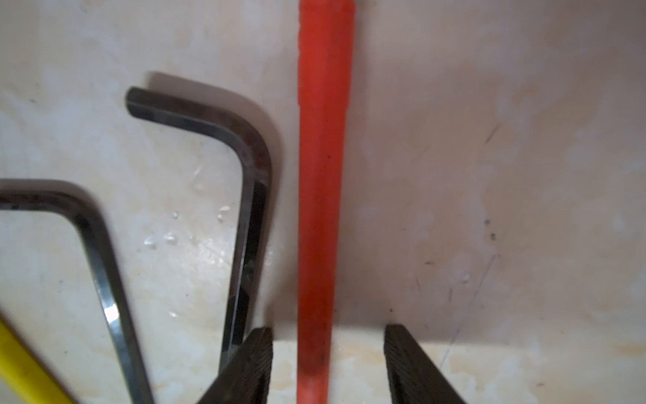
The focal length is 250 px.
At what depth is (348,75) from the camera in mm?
69

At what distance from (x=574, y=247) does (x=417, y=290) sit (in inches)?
2.18

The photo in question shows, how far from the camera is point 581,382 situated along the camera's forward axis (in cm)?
10.3

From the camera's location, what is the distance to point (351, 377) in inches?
4.18

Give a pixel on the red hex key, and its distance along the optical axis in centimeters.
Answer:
(323, 179), 7.3 centimeters

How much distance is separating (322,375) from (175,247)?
0.073m

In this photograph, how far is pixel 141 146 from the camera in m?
0.081

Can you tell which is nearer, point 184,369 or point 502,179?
point 502,179

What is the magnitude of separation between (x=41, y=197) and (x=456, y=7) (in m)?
0.143

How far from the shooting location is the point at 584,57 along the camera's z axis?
0.071 meters

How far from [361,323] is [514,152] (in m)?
0.077

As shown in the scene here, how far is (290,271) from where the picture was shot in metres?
0.093

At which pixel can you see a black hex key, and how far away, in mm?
(252, 217), 86 mm

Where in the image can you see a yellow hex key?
(7, 355)

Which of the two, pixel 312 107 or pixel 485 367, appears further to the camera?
pixel 485 367

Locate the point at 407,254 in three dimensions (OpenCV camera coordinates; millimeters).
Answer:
(31, 18, 89)

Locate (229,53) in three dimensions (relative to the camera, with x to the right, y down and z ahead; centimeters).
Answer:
(-2.7, -4.0, 7.3)

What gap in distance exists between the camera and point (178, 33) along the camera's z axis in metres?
0.072

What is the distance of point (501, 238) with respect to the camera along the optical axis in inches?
3.42
